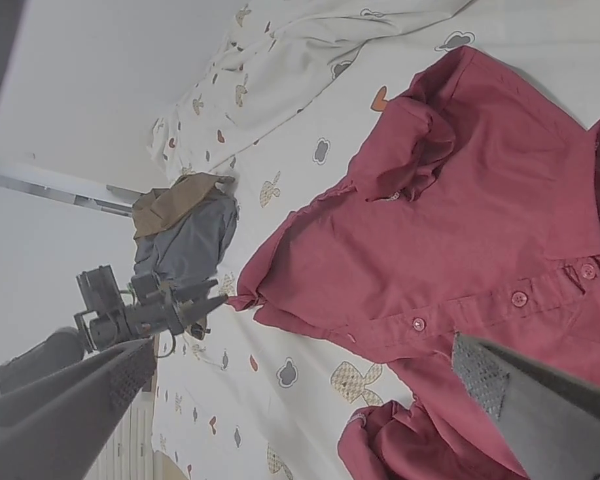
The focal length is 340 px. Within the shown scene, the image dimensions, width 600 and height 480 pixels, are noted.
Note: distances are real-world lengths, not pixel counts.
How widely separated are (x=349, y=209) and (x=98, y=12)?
46.40 inches

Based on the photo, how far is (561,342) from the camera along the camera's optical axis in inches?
8.51

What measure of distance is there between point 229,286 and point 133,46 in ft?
3.30

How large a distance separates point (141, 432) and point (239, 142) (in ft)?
8.27

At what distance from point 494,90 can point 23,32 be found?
1.61 m

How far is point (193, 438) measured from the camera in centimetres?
86.3

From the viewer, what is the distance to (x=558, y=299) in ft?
0.73

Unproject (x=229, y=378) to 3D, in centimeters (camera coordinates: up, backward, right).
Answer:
(-30.2, -71.7, -15.1)

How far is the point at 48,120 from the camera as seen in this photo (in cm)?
153.1

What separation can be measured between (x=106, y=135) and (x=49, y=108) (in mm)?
345

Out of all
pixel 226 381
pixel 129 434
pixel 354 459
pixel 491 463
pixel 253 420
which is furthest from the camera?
pixel 129 434

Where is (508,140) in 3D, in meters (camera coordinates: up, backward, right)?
(0.085, -0.271, 0.193)

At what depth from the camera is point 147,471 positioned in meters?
2.29

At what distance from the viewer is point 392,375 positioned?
1.195 ft

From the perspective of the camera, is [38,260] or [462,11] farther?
[38,260]

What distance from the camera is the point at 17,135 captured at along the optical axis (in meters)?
1.66

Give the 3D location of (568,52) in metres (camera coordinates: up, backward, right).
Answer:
(0.157, -0.222, 0.244)

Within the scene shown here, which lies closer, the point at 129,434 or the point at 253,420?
the point at 253,420

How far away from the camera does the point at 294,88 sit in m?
0.62

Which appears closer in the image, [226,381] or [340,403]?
[340,403]

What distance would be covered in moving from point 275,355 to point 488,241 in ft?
1.33

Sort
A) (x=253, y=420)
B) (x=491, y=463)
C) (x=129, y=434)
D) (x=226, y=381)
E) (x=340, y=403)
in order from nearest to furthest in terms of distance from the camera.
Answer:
(x=491, y=463)
(x=340, y=403)
(x=253, y=420)
(x=226, y=381)
(x=129, y=434)

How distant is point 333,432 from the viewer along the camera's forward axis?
41.8 centimetres
